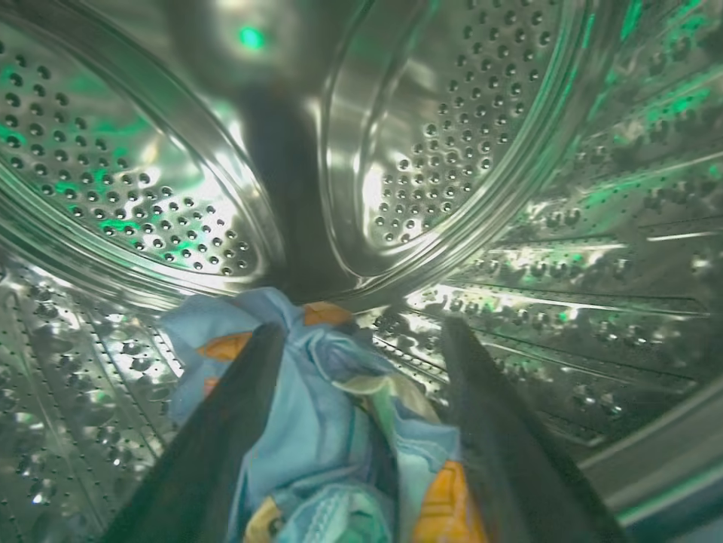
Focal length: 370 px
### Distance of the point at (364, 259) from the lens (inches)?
About 14.2 in

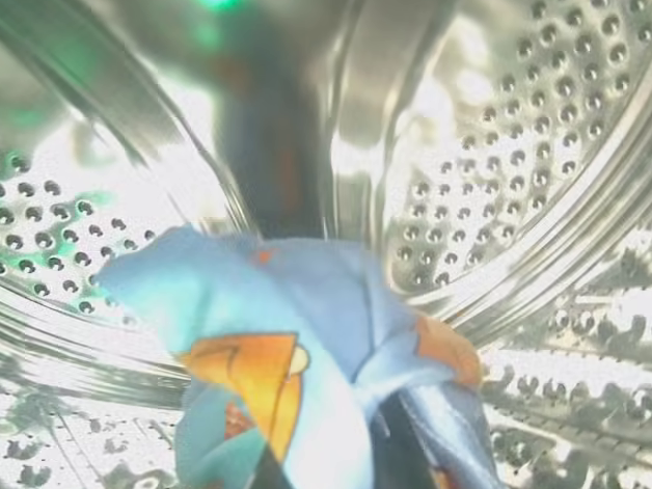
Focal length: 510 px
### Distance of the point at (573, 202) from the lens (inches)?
About 11.5 in

